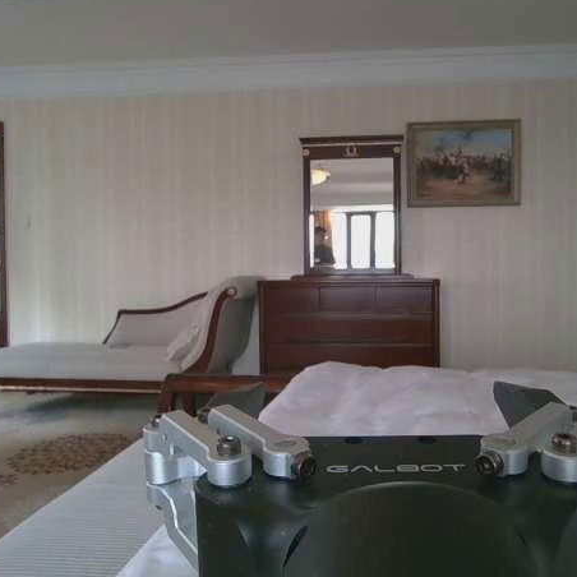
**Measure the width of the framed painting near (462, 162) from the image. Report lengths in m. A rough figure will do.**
0.8 metres

